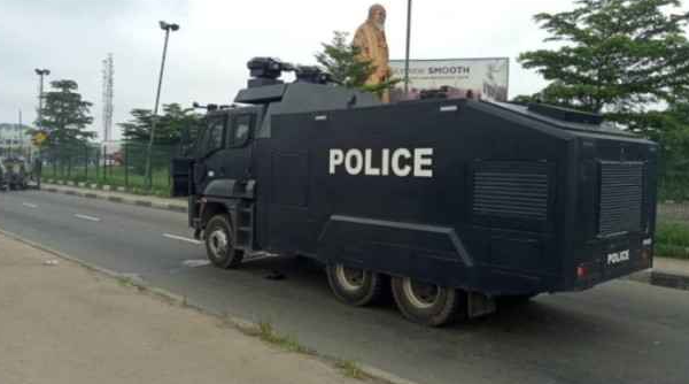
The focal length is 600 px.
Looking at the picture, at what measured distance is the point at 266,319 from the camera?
6.40 metres

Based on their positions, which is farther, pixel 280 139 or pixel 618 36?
pixel 618 36

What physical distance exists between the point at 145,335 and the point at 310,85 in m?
4.46

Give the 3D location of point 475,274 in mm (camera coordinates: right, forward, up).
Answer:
(1234, 5613, -770)

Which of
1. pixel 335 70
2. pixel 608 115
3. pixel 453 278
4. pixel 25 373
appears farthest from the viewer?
pixel 335 70

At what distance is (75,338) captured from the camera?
5.07 meters

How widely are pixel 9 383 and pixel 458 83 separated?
26.8 m

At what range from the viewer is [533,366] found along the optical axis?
16.8ft

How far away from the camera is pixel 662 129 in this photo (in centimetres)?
1294

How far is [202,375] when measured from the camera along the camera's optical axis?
4280 mm

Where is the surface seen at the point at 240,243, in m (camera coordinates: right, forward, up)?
(-1.52, 8.82, -0.75)

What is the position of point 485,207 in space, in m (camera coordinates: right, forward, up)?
(1.31, 5.57, -0.14)

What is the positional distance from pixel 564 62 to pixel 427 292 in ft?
30.0

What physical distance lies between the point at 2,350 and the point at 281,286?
3.92 m

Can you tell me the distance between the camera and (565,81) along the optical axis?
13.7 metres

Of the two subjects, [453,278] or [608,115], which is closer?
[453,278]

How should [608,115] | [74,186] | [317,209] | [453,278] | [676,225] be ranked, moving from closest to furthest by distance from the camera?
[453,278]
[317,209]
[676,225]
[608,115]
[74,186]

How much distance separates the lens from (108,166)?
31.8 m

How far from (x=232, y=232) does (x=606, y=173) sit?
5413 millimetres

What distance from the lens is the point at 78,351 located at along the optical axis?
15.6 feet

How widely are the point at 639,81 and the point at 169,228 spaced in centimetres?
1160

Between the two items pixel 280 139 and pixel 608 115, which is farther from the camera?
pixel 608 115

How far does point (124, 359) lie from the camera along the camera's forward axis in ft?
15.1
